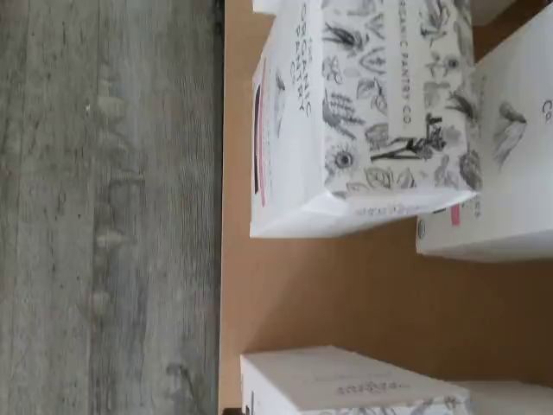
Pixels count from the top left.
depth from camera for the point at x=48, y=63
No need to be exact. About 17 in.
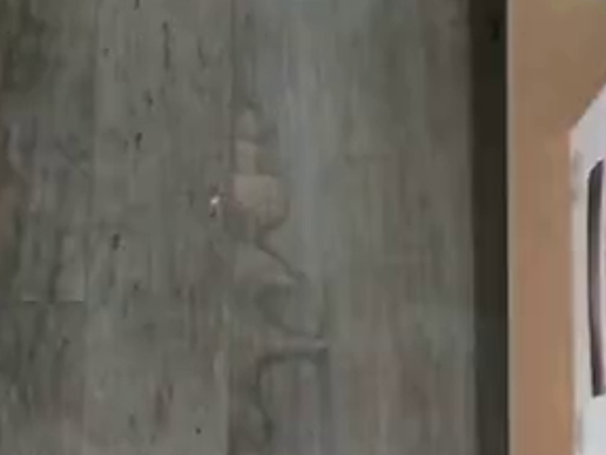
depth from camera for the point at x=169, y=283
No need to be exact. About 19 in.
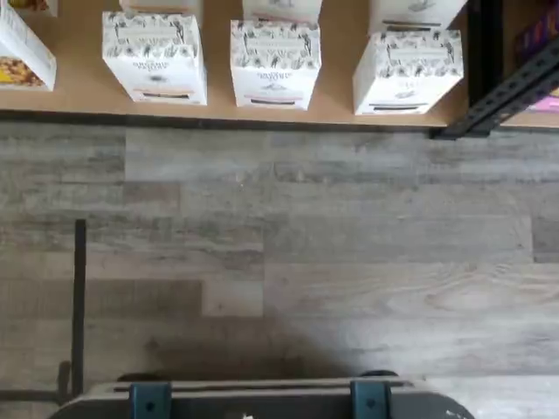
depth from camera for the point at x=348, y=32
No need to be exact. About 36 in.
